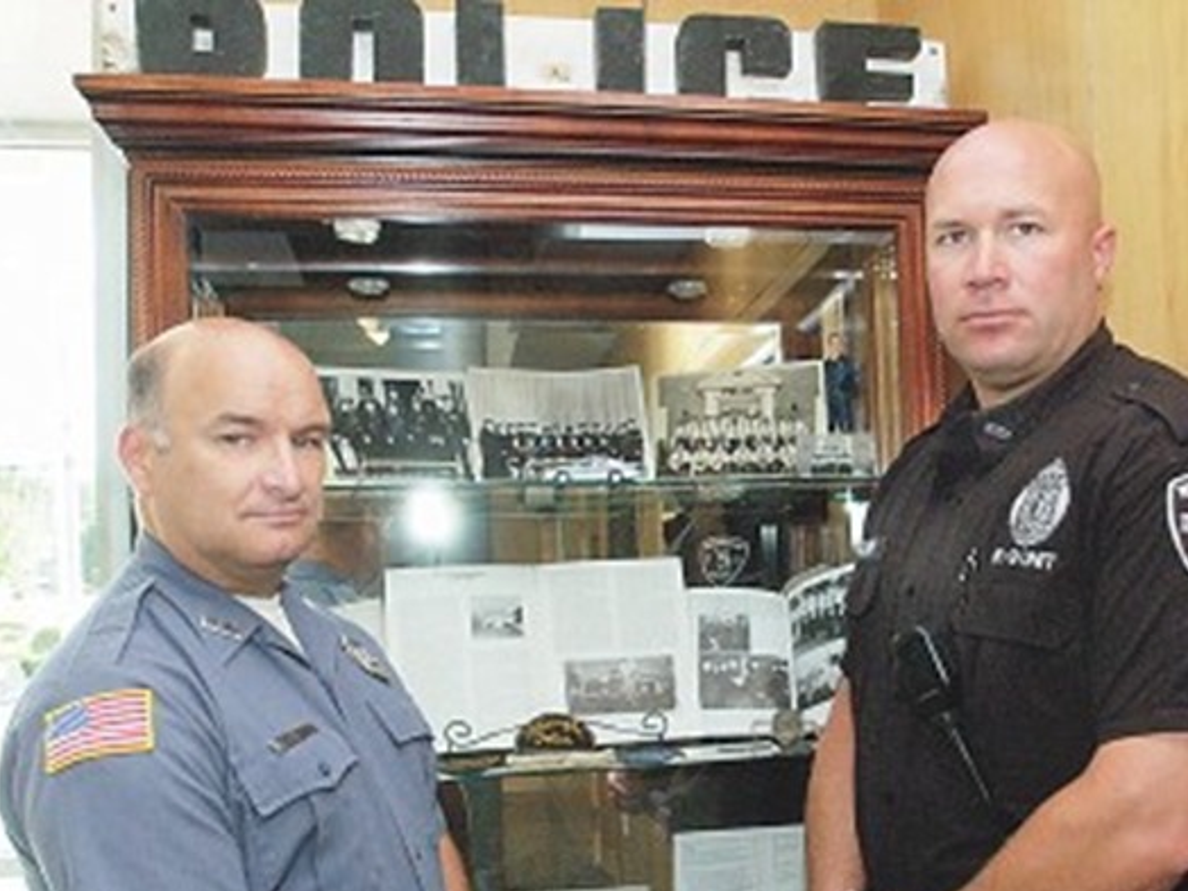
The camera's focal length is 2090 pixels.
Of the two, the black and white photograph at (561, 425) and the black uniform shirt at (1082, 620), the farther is the black and white photograph.
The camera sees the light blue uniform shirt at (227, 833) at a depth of 185 cm.
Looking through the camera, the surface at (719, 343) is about 262 cm away.
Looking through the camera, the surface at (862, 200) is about 238 cm away.
